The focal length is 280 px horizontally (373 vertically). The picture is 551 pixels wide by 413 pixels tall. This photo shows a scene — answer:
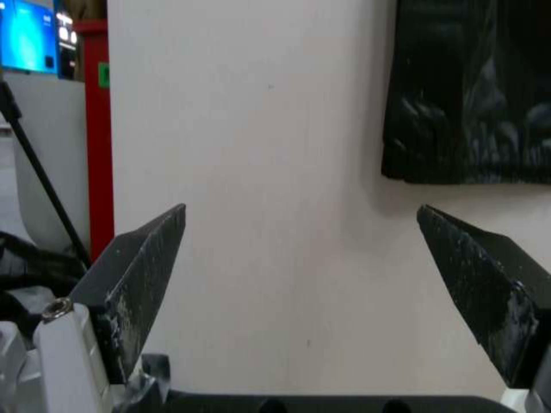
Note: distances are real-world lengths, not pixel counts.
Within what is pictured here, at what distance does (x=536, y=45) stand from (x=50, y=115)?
3.132 ft

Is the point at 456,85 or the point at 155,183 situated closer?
the point at 456,85

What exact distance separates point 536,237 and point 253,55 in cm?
47.1

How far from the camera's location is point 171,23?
0.450 metres

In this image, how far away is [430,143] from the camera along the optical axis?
0.361 metres

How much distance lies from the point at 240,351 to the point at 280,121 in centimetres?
31.3

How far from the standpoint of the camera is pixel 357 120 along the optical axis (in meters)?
0.423

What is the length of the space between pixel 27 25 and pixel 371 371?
3226 millimetres

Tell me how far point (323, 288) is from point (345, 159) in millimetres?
162

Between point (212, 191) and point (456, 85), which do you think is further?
point (212, 191)

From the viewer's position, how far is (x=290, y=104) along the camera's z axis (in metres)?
0.435

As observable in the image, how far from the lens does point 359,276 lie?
45.5cm

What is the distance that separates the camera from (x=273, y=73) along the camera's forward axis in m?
0.434

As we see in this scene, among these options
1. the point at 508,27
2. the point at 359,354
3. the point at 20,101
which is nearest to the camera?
the point at 508,27

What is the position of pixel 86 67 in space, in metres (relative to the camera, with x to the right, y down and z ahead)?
(-0.414, -0.231, 0.604)

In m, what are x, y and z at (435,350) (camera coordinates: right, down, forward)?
(0.260, 0.174, 0.452)

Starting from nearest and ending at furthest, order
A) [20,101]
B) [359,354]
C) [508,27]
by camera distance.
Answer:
[508,27]
[359,354]
[20,101]

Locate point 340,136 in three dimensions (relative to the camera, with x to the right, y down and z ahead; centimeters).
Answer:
(9.9, -8.2, 43.0)

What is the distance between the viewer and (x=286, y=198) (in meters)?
0.456

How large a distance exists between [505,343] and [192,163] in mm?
454

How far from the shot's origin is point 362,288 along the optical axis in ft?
1.498

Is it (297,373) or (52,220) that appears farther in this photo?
(52,220)

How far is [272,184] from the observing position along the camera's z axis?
45.7 cm
